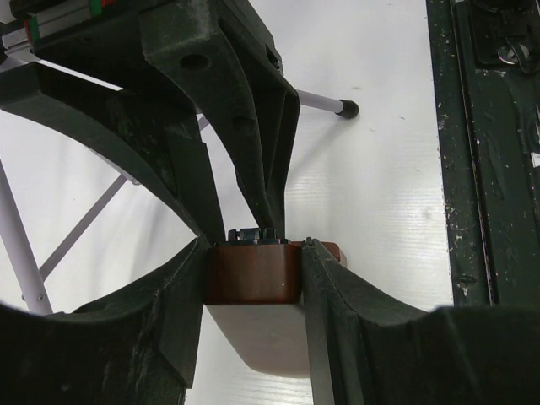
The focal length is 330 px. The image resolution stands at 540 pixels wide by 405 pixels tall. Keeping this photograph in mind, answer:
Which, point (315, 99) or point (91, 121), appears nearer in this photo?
point (91, 121)

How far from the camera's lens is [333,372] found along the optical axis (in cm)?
7.9

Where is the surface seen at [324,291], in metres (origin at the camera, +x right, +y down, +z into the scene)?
(0.014, 0.023, 0.090)

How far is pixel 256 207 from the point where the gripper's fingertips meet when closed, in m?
0.019

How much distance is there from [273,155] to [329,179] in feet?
0.690

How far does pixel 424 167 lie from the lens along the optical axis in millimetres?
343

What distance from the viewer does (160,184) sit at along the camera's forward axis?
0.472ft

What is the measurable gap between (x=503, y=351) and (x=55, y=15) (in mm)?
126

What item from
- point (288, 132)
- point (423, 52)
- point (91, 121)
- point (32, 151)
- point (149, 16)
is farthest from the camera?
point (32, 151)

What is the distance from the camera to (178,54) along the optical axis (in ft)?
0.284

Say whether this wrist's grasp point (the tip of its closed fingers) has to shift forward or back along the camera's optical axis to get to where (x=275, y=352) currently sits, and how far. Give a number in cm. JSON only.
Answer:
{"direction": "forward", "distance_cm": 3.5}

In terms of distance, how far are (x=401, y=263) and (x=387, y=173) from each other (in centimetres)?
9.6

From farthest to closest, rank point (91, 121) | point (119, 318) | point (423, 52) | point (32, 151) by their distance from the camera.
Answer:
point (32, 151) → point (423, 52) → point (91, 121) → point (119, 318)

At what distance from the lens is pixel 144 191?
397 millimetres

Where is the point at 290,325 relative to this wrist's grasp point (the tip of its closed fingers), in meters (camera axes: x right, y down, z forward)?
(0.015, 0.035, 0.000)

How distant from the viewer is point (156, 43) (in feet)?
0.279

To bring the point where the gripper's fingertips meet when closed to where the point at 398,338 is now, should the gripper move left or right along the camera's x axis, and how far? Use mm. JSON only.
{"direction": "right", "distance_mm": 23}

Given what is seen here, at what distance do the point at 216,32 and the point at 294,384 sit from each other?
0.957 ft

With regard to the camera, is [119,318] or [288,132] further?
[288,132]

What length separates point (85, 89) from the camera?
0.366 feet

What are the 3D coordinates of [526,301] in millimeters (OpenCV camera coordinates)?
(220, 82, 283)

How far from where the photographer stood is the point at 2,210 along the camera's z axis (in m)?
0.211

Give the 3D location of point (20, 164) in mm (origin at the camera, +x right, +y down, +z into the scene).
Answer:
(-349, -59, 454)

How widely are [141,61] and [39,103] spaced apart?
1.36 inches

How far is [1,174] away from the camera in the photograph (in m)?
0.208

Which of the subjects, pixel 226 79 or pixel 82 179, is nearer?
pixel 226 79

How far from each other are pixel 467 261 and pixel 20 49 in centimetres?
35.2
